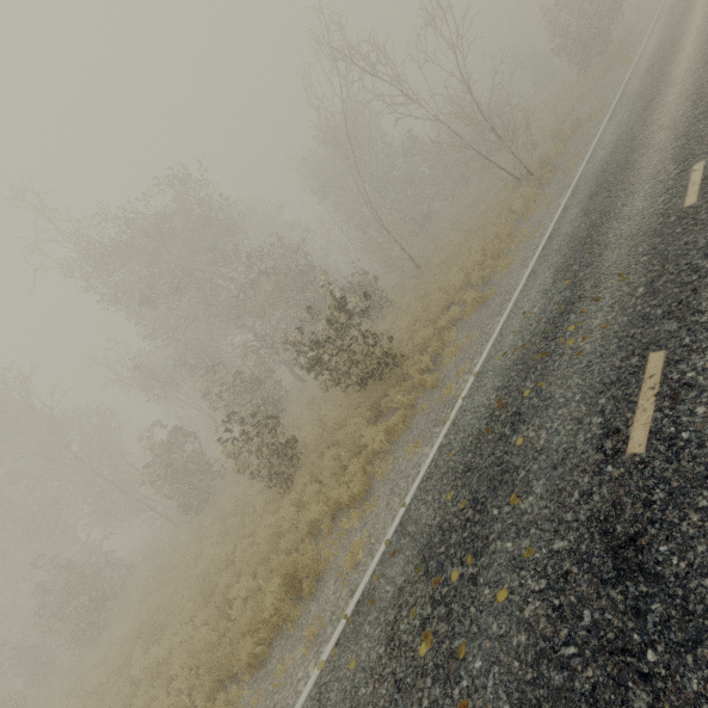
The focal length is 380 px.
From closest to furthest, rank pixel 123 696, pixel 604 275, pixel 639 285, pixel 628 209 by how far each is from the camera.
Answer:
pixel 639 285 < pixel 604 275 < pixel 628 209 < pixel 123 696

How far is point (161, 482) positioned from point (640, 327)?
66.1 ft

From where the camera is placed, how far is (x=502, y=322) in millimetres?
8889

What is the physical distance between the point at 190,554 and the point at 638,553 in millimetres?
15607

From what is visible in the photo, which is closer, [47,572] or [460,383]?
[460,383]

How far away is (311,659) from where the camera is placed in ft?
19.5

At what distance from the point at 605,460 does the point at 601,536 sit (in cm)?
88

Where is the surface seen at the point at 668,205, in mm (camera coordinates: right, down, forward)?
(5621, -2650, 6822)

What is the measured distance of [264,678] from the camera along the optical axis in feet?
21.4

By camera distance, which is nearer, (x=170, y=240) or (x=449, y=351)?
(x=449, y=351)

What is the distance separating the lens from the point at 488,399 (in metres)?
6.93

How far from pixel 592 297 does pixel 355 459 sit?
619 centimetres

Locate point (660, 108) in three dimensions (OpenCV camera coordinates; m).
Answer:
(8.59, -6.88, 10.64)

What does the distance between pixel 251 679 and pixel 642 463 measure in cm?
723

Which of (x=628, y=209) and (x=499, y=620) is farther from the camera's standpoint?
(x=628, y=209)

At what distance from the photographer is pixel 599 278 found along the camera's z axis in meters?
6.85

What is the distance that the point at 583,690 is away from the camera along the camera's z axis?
9.65 feet

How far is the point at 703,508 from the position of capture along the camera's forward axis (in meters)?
3.19

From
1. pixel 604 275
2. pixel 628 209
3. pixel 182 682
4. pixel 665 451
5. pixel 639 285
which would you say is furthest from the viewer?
pixel 182 682

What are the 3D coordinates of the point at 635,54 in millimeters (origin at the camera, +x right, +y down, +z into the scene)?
(14654, -15580, 19753)

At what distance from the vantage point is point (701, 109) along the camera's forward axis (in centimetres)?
858

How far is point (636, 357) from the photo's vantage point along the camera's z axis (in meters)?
4.88

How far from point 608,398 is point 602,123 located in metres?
15.6
